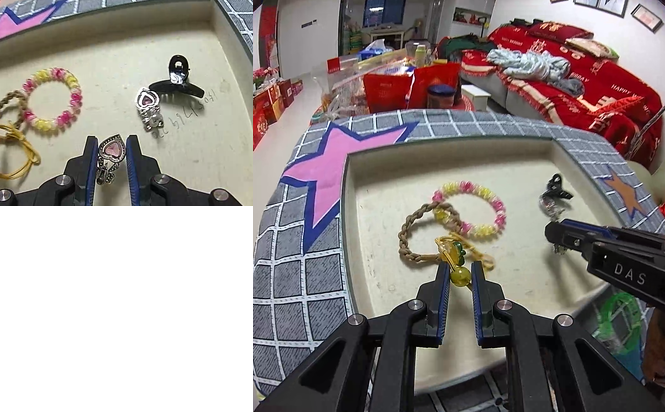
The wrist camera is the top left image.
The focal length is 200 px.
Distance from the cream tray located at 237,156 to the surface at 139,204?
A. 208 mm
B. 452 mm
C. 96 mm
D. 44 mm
C
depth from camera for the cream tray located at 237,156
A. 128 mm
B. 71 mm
A
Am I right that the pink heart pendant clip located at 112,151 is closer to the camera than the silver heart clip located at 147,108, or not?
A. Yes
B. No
A
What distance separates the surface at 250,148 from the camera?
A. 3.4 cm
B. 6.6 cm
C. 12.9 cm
C
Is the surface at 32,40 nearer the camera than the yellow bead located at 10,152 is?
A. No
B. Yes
A
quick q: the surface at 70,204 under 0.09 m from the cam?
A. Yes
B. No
A
